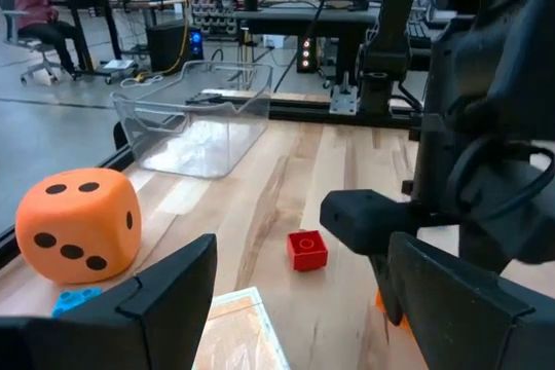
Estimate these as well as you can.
> Distance between end-effector fingertips and the orange die located at (78, 222)? Measure in mm. No need to be exact.
234
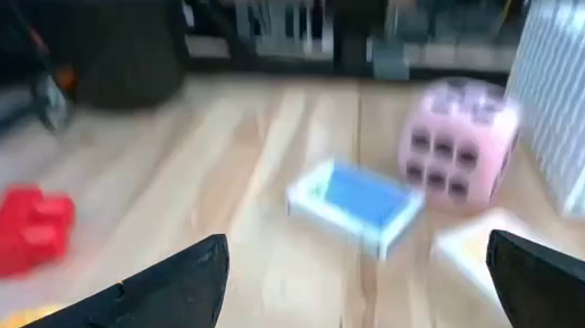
> Distance between end-effector fingertips and the pink die? Measure in mm. No need to be exact.
195
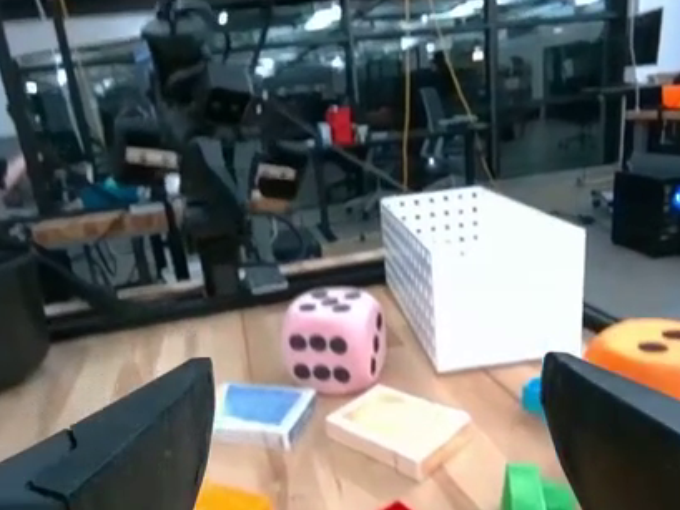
> Distance between end-effector fingertips and the pink die? Measure in mm. No need to be exact.
361
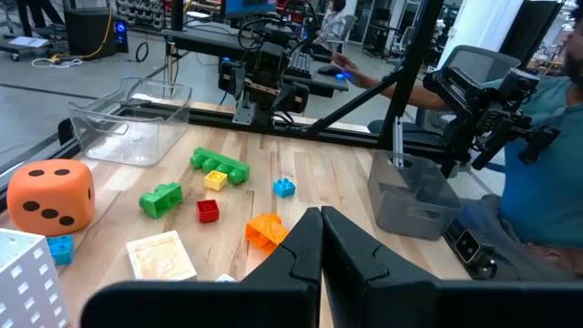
> Distance between end-effector fingertips and the orange die located at (51, 192)? Measure in mm. No need to be exact.
418
